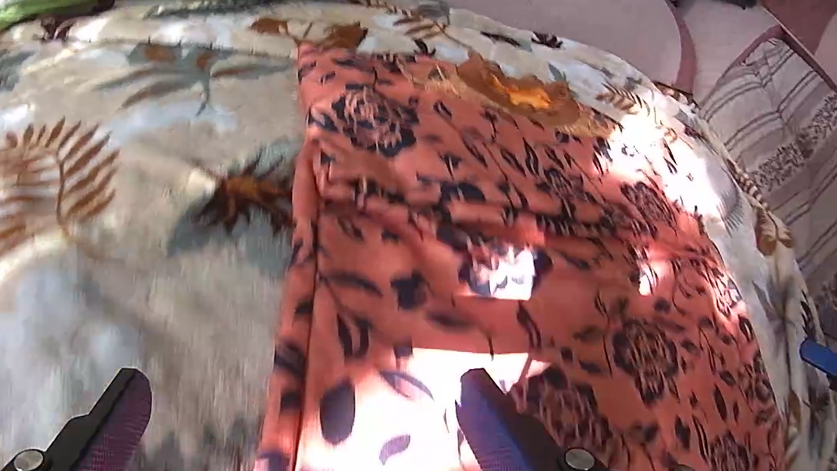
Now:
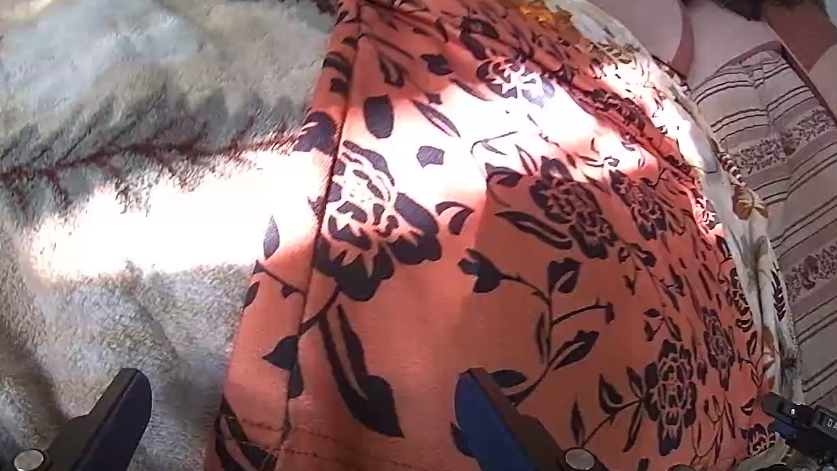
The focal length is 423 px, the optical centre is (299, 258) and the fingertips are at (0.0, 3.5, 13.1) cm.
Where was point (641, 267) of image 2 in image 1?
[638, 453]
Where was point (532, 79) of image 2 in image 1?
[524, 259]
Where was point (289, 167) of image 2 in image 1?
out of view
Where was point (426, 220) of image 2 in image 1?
out of view
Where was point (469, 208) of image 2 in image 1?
out of view
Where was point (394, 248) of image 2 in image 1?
out of view
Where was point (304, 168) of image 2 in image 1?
out of view
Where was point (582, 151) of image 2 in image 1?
[583, 322]
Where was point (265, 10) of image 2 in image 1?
[211, 262]
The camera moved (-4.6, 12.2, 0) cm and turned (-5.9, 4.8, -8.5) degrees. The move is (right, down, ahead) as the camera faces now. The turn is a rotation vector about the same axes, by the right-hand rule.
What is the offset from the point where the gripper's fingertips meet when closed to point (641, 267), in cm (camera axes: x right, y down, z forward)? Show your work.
Same point in image 1: (638, 453)
Lens distortion: too large to triangulate
Depth by eye ≈ 20.4 cm
Right of the camera ≈ 21.7 cm
Down from the camera ≈ 0.6 cm
From the fingertips = (right, down, depth) - fingertips = (21.7, 0.6, 20.4) - (0.0, 3.5, 13.1) = (21.7, -2.9, 7.3) cm
Would the fingertips close on that exact spot? no
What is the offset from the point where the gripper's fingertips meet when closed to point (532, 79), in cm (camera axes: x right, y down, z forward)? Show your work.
Same point in image 1: (524, 259)
Lens distortion: too large to triangulate
Depth by eye ≈ 24.6 cm
Right of the camera ≈ 16.4 cm
Down from the camera ≈ -12.6 cm
From the fingertips = (right, down, depth) - fingertips = (16.4, -12.6, 24.6) - (0.0, 3.5, 13.1) = (16.4, -16.1, 11.5) cm
Would the fingertips close on that exact spot? no
